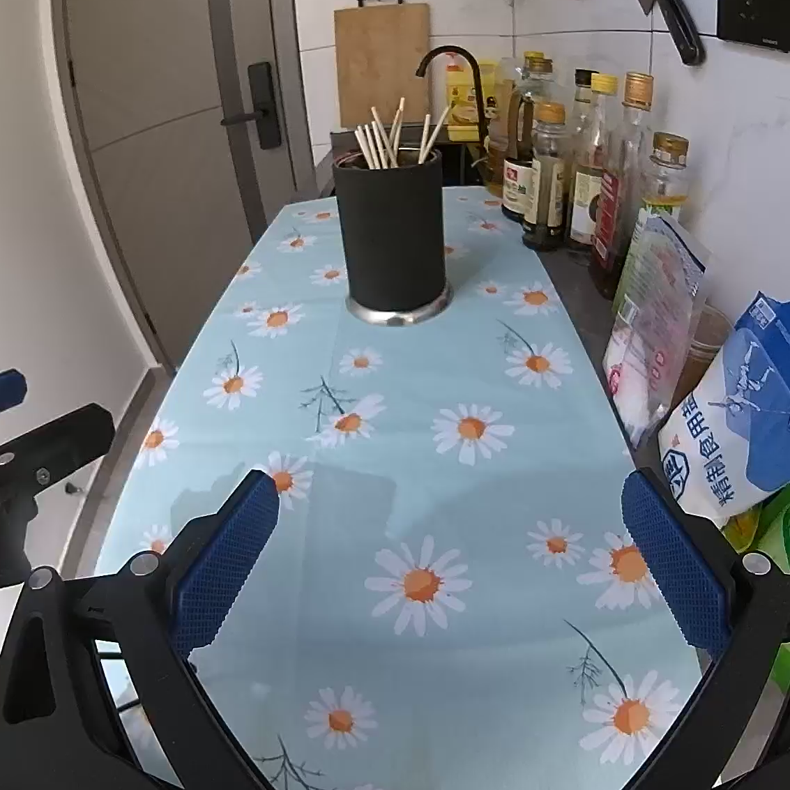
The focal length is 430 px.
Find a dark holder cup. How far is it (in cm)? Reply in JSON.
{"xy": [393, 233], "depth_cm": 38.4}
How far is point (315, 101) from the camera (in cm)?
103.7
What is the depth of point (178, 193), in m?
1.17
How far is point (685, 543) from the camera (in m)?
0.07
